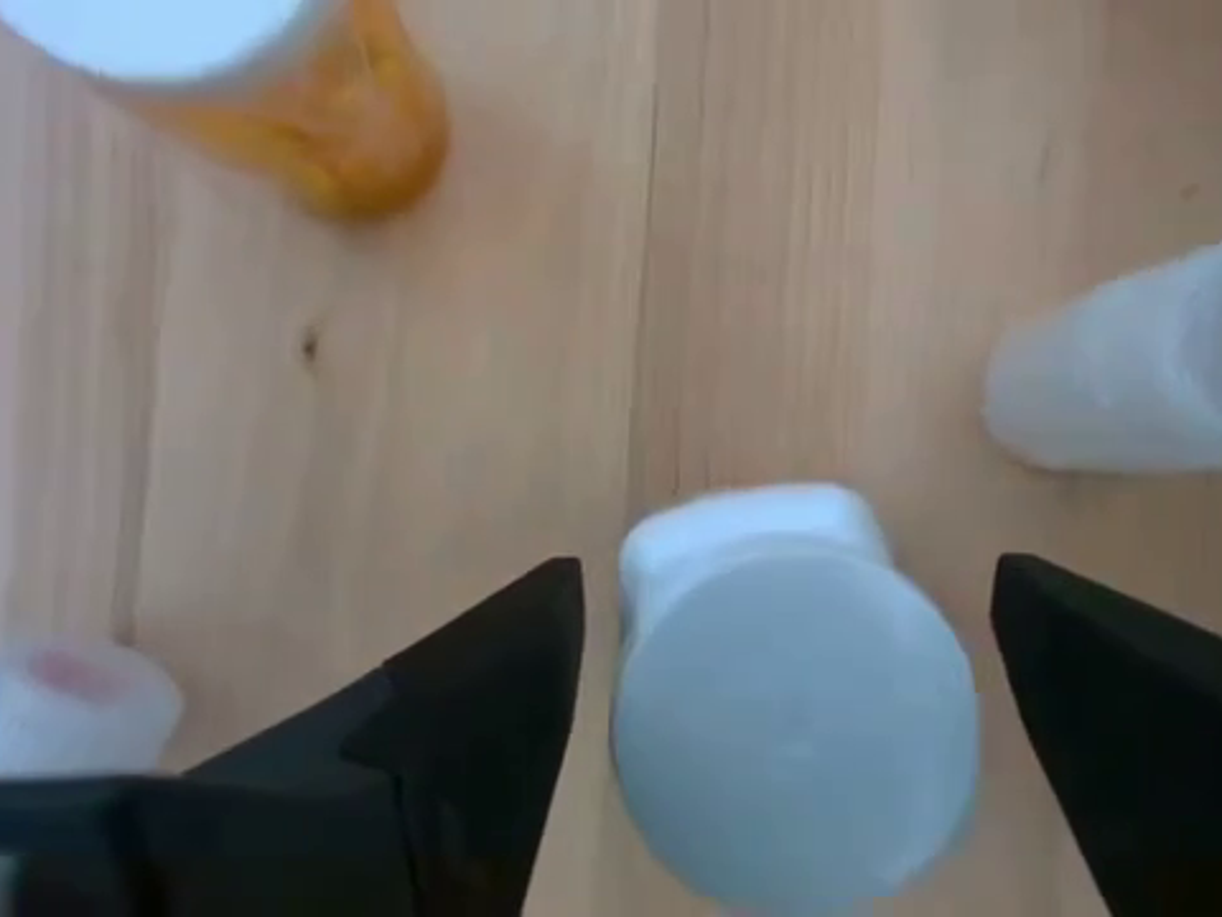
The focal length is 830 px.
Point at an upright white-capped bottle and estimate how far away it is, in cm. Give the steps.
Location: (793, 701)
Opposite edges: (614, 700), (976, 700)
Size in the image = 976 - 614 = 362 px
Real size ~ 3.6 cm
Depth = focal length * real size / size in the image = 830 * 3.6 / 362 = 8.3 cm
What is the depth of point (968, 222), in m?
0.173
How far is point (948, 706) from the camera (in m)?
0.083
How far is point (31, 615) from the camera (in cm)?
16.1
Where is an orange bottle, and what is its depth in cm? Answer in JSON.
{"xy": [299, 92], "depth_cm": 11.6}
